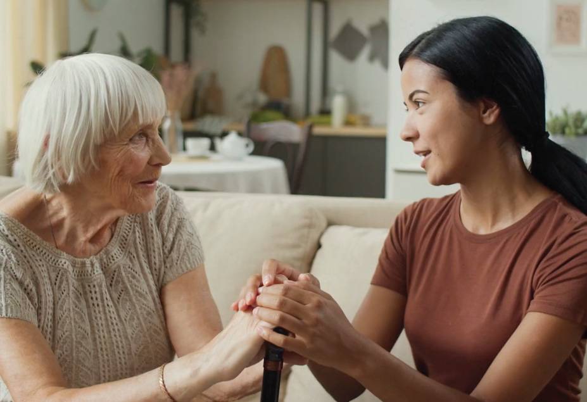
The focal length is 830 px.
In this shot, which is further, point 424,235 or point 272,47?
point 272,47

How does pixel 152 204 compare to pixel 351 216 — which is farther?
pixel 351 216

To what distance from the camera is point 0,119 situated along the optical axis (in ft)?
15.3

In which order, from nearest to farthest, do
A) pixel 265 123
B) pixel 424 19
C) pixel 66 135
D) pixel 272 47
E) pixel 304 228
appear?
pixel 66 135
pixel 304 228
pixel 424 19
pixel 265 123
pixel 272 47

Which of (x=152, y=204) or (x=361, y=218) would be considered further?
(x=361, y=218)

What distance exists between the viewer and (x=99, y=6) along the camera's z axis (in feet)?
18.5

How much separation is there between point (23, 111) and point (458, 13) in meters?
2.31

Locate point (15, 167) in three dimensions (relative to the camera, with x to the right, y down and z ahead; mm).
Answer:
(-1186, -143, 3545)

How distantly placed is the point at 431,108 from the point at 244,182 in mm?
2536

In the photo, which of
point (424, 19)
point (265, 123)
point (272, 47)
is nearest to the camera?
point (424, 19)

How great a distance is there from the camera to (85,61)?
1341 mm

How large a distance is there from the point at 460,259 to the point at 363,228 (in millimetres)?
580

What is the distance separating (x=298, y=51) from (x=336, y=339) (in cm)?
546

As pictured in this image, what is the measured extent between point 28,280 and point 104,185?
19cm

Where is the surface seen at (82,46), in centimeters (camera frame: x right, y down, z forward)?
(-141, -103, 555)

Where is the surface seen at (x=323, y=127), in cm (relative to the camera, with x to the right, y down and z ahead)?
(22, -53, 596)

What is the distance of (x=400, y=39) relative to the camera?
3391 millimetres

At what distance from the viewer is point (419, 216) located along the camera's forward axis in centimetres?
149

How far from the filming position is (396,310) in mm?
1486

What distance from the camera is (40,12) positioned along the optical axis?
500 cm

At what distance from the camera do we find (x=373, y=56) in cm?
630

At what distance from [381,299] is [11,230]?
25.3 inches

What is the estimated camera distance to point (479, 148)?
1316mm
